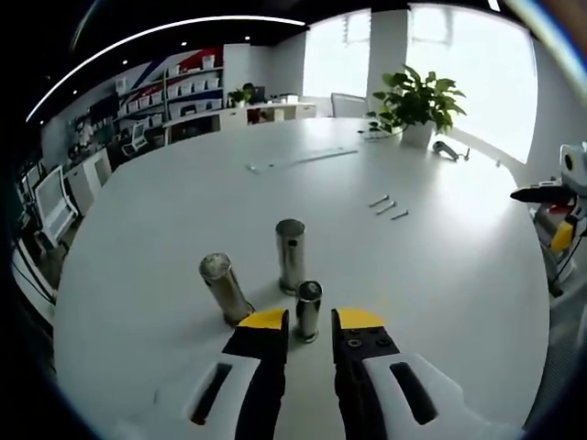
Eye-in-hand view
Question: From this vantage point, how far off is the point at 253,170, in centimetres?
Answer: Approximately 35.8 centimetres.

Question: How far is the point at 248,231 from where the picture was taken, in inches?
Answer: 8.6 inches.

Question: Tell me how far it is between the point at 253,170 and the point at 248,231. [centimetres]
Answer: Around 18.2 centimetres, point to point.

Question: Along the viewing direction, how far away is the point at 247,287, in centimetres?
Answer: It's about 15.9 centimetres away.

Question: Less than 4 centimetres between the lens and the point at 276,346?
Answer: No.

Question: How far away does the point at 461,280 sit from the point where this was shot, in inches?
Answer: 6.4 inches from the camera.

